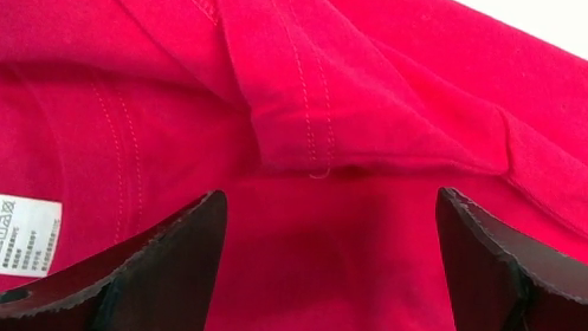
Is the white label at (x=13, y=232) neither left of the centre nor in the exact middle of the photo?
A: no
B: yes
A
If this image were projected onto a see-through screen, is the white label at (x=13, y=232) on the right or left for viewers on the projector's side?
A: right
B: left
B
